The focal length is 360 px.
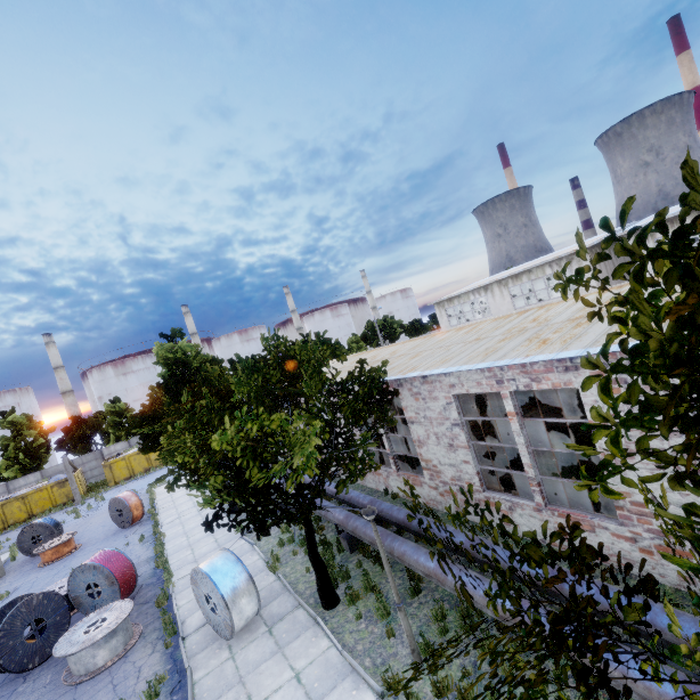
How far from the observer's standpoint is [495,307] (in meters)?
34.5

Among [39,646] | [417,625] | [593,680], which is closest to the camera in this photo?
[593,680]

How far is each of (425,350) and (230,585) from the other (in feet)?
34.6

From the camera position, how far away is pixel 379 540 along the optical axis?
7.35m

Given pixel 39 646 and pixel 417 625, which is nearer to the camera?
pixel 417 625

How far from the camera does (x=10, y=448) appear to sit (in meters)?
41.3

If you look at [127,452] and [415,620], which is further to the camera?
[127,452]

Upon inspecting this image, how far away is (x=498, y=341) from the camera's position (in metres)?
11.4

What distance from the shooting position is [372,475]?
54.1 feet

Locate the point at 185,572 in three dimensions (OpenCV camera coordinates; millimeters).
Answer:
(-6491, 8827, 14476)

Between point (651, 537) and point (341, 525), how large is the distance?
8.18 m

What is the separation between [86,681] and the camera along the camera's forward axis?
10.2 metres

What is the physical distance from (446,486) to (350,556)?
12.9 ft

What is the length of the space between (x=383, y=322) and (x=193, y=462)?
6422 cm

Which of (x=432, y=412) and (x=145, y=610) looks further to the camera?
(x=145, y=610)

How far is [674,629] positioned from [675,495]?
15.8ft

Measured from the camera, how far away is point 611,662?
16.8 ft

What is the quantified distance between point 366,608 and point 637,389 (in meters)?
10.4

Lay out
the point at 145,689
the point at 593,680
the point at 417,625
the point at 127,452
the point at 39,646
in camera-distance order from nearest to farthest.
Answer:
1. the point at 593,680
2. the point at 417,625
3. the point at 145,689
4. the point at 39,646
5. the point at 127,452

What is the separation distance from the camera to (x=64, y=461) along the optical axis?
34.6 m

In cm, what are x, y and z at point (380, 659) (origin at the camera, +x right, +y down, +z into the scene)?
(66, 668, 783)

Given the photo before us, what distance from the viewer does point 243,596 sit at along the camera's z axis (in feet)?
31.9

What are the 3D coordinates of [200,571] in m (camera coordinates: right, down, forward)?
(-4.07, 6.05, 9.96)
